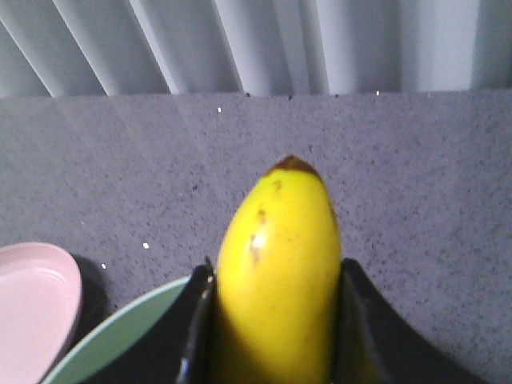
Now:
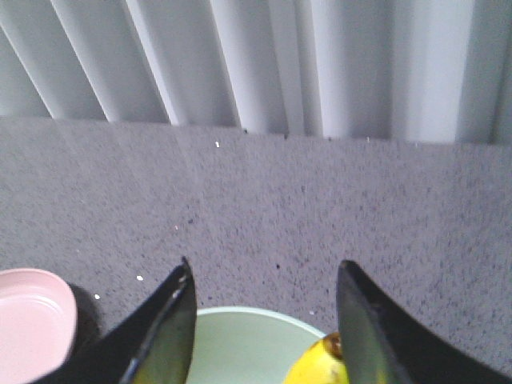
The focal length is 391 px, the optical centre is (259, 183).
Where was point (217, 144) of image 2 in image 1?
[219, 110]
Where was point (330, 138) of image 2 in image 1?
[336, 95]
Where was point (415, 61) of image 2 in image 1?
[425, 2]
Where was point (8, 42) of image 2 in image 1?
[0, 19]
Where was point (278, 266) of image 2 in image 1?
hidden
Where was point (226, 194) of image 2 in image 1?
[231, 158]
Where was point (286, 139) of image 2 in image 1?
[290, 100]
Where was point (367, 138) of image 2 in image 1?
[376, 92]
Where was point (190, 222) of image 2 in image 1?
[195, 188]
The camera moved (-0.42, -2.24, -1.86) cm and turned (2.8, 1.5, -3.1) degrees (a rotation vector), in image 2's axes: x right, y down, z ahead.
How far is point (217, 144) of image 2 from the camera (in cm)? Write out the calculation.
Match in image 1: (219, 110)
Lens distortion: small
With the camera's turn undone = (219, 110) rotated by (-2.8, -1.5, 3.1) degrees = (212, 127)
Disparity in y = 127 - 144 = -17 px
Pixels from centre = 127 - 183 = -56 px
Depth = (focal length * move down - pixels from centre * move ahead) / disparity = (391 * (-2.24) - (-56) * (-1.86)) / (-17) = (-875.84 - 104.16) / (-17) = -980 / (-17) = 57.6 cm
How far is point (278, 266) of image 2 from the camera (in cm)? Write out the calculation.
Match in image 1: hidden, so can't triangulate
Depth by eye: about 37.6 cm
